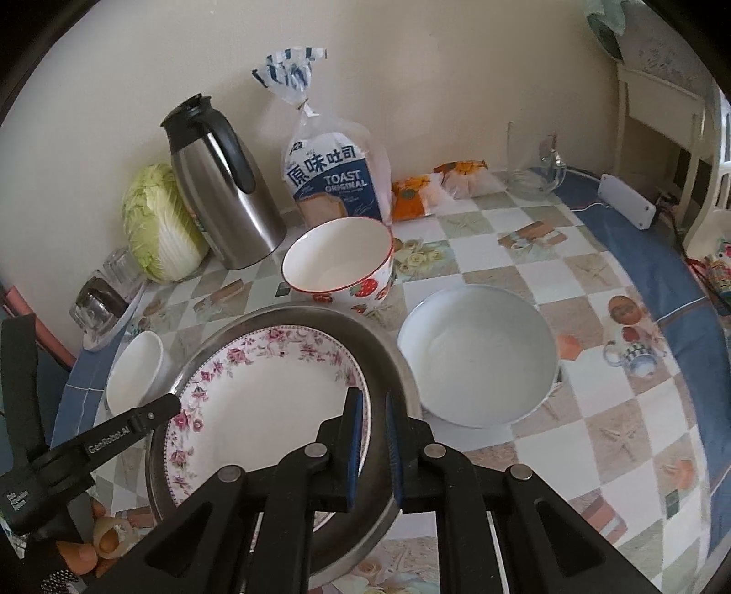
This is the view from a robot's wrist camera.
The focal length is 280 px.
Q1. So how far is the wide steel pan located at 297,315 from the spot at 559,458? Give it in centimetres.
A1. Looks like 24.9 cm.

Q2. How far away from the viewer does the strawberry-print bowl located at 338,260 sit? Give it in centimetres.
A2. About 31.0 cm from the camera.

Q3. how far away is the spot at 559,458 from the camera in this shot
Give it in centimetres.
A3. I'd say 16.1 cm.

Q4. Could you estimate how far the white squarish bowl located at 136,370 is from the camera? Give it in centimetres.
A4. Approximately 27.0 cm.

